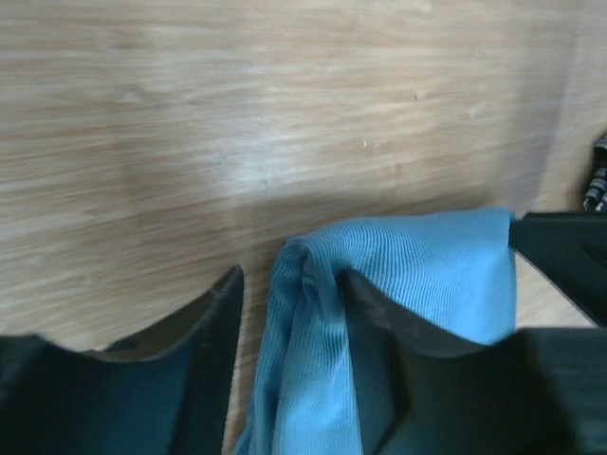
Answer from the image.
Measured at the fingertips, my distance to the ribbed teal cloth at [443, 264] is 65 millimetres.
